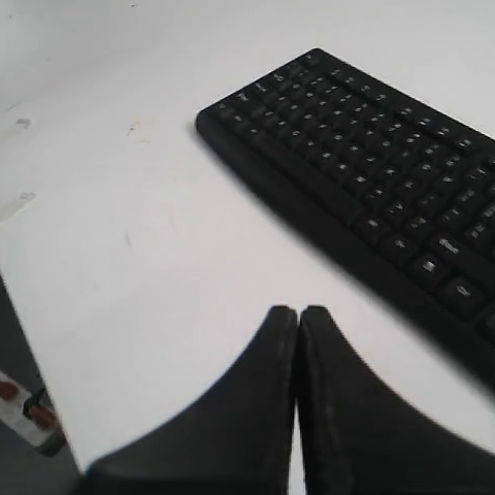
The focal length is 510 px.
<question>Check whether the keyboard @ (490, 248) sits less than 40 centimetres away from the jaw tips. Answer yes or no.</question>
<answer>Yes.</answer>
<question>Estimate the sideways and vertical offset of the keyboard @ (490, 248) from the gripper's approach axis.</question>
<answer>11.4 centimetres right, 3.9 centimetres down.</answer>
